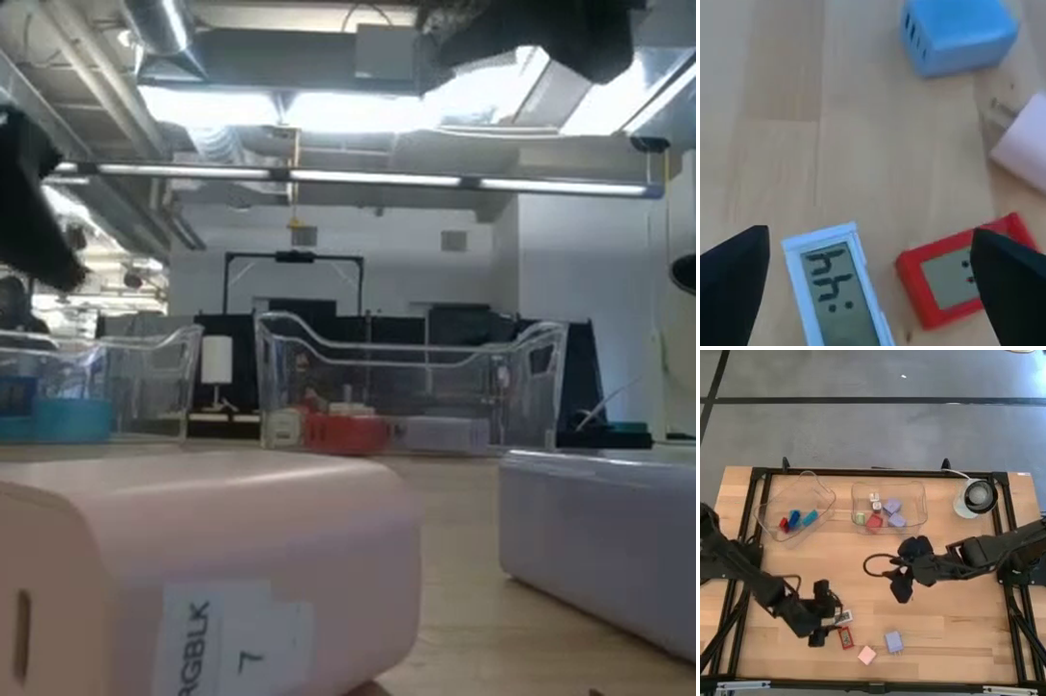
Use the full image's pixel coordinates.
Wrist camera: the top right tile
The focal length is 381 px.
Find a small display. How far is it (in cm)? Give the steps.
Location: (840, 303)
Edges: (801, 314), (873, 294)
Span in the image = √((873 − 801)² + (314 − 294)²) = 75 px
Real span ≈ 3.5 cm
Distance = focal length × real span ÷ span in the image = 381 × 3.5 ÷ 75 = 17.8 cm
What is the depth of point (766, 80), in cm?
23.8
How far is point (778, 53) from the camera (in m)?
0.249
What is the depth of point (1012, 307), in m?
0.085
